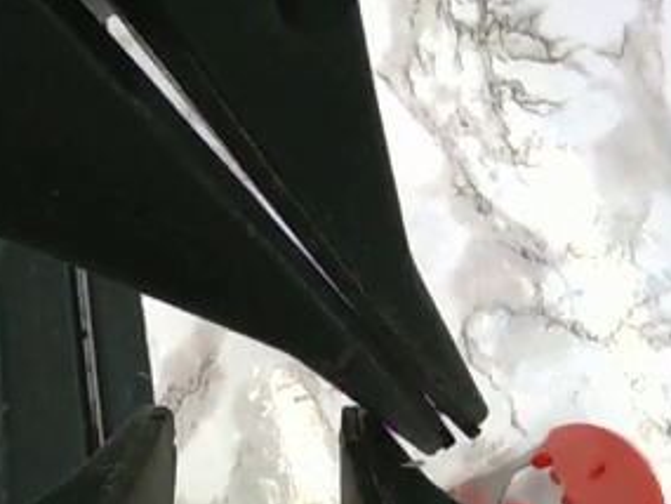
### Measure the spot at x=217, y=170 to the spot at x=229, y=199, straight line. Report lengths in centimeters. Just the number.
0.3

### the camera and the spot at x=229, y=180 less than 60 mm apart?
No

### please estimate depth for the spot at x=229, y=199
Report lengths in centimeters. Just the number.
8.9

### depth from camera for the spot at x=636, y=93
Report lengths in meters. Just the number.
0.424

